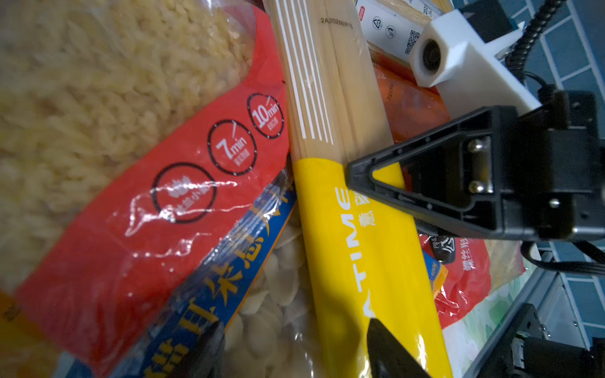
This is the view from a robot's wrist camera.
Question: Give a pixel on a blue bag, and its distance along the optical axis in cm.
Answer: (261, 294), 11.0 centimetres

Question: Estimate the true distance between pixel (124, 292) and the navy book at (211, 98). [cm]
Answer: I can't find the navy book in this picture.

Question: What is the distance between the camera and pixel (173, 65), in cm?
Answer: 9.6 centimetres

